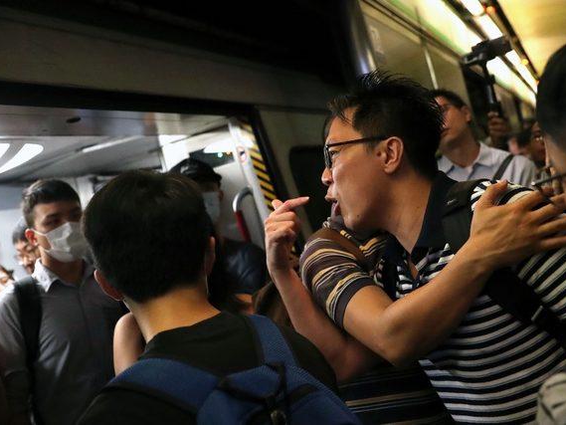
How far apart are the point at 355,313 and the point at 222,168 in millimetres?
3111

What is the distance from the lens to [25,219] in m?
2.71

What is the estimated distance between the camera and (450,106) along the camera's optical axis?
323cm

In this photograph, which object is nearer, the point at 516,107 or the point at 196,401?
the point at 196,401

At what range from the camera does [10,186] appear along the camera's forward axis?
16.8 feet

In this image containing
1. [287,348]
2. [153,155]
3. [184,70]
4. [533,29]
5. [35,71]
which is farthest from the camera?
[533,29]

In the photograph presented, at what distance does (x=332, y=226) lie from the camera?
1.71 m

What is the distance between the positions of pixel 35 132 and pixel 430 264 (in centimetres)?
236

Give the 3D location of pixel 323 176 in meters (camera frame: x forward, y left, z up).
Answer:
(1.69, -0.13, 0.11)

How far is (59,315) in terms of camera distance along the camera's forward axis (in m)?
2.47

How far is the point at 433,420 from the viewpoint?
5.12ft

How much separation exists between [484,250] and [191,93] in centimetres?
257

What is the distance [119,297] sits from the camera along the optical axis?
1.23 metres

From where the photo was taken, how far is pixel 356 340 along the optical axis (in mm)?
1556

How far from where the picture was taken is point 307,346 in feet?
4.04

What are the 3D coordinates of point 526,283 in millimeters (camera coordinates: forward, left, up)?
(1236, -549, -159)

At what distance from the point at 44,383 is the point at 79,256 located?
60cm

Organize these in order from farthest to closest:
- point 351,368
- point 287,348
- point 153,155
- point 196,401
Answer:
point 153,155 → point 351,368 → point 287,348 → point 196,401

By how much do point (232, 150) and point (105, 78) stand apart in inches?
59.5

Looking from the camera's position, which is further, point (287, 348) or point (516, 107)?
point (516, 107)

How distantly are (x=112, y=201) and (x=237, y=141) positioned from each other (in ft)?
9.68

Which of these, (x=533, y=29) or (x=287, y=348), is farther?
(x=533, y=29)

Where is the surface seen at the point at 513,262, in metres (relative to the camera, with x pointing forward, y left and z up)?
(1.19, -0.50, -0.11)
